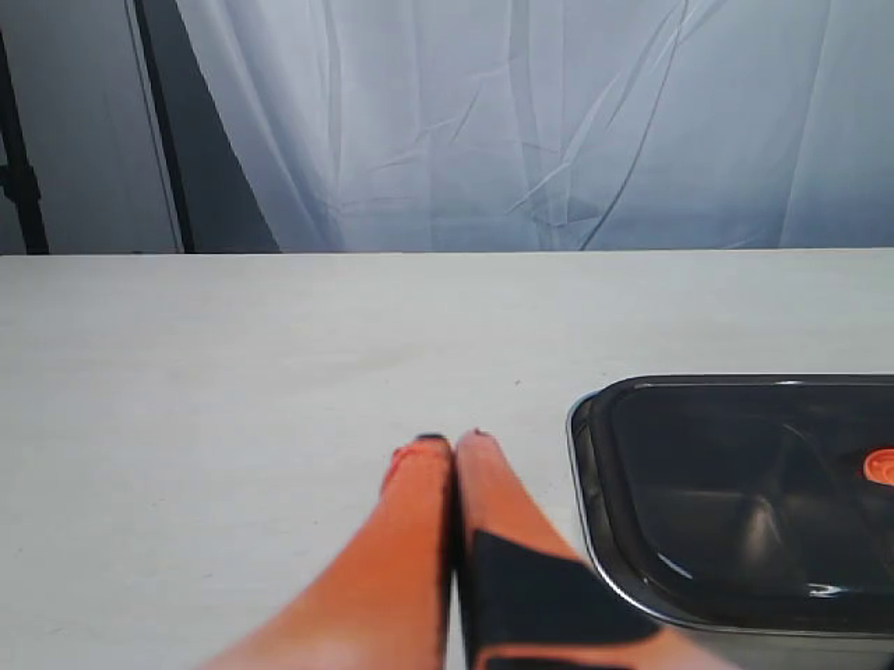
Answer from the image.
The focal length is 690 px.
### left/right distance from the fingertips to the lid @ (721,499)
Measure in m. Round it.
right: 0.12 m

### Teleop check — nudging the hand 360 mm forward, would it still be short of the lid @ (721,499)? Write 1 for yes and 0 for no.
0

